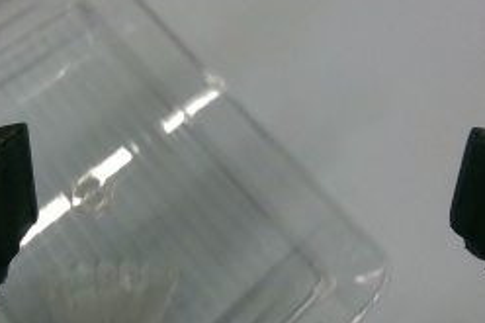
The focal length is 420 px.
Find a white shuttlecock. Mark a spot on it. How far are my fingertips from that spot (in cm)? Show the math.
Where the fingertips would meet: at (241, 149), depth ≈ 11.2 cm
White shuttlecock: at (110, 296), depth ≈ 22.4 cm
Forward = object depth − fingertip depth = 22.4 − 11.2 = 11.2 cm
Right of the fingertips ≈ -5.9 cm
Down from the fingertips ≈ 8.5 cm
Distance = √(forward² + right² + down²) = √(11.2² + (-5.9)² + 8.5²) = 15.2 cm
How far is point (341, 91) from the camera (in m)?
0.28
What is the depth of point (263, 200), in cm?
25.1
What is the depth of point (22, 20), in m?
0.29
